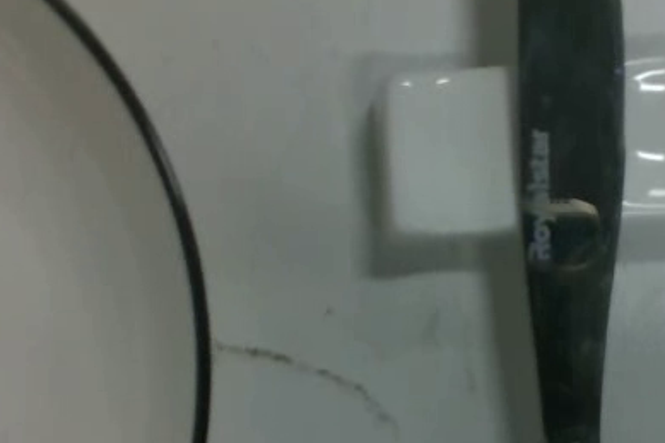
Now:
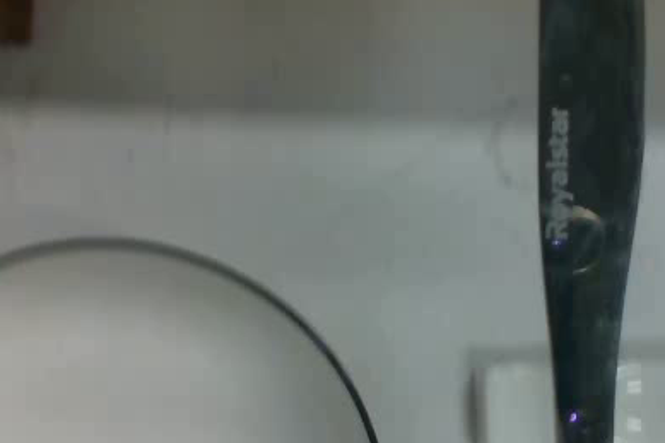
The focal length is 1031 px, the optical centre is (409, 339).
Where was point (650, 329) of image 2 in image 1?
out of view
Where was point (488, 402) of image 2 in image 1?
[394, 134]
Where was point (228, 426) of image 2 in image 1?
out of view
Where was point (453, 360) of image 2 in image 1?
[339, 74]
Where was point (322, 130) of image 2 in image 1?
out of view
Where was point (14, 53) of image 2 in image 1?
out of view
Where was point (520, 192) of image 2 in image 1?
out of view
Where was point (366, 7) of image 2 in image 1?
out of view
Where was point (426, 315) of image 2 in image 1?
out of view
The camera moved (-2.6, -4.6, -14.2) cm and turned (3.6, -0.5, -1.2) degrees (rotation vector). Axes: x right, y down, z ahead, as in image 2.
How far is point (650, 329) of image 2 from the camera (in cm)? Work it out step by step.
Same point in image 1: out of view, so can't triangulate
Depth by eye ≈ 34.4 cm
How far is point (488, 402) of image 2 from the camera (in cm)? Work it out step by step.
Same point in image 1: (394, 134)
Lens distortion: small
Without the rotation = (394, 134) rotated by (-3.6, 0.5, 1.2) degrees = (407, 200)
Parallax in y = 200 - 402 = -202 px
Pixels from centre = 200 - 339 = -139 px
Depth = (focal length * move down - pixels from centre * move ahead) / parallax = (1031 * (-4.6) - (-139) * (-14.2)) / (-202) = (-4742.6 - 1973.8) / (-202) = -6716.4 / (-202) = 33.2 cm
